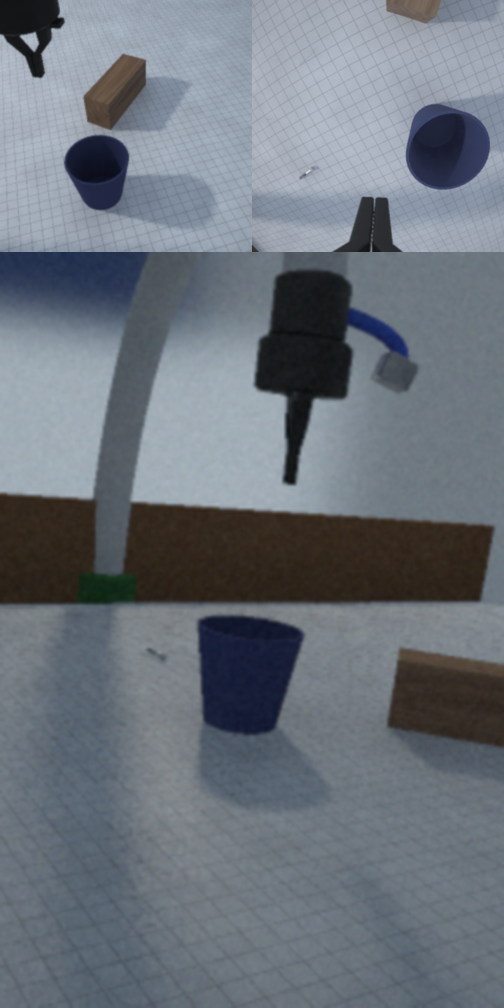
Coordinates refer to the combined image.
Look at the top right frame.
> With 10 cm more along my pointing direction, would I still be short of the bolt seen at (307, 172)? Answer yes or no.
yes
> Robot, how far are your fingertips from the cup seen at (446, 147), in cm?
20.1 cm
> Is the bolt seen at (307, 172) located on the left relative to the gripper in this image? Answer yes or no.
yes
